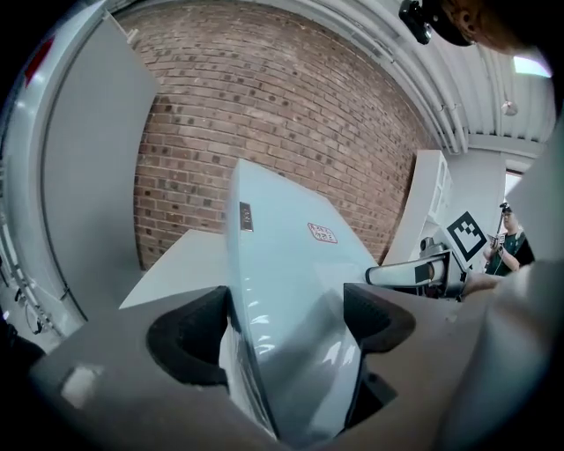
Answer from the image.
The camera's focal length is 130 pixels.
Is the box seen at column 291, row 291 nearer to the camera than the point at column 237, row 321, or the other way round?
Answer:
the point at column 237, row 321
The point at column 205, row 240 and the point at column 296, row 331: distance?
Answer:
67 centimetres
Which one is less deep in the scene, the point at column 205, row 240 or the point at column 296, row 331?
Answer:
the point at column 296, row 331
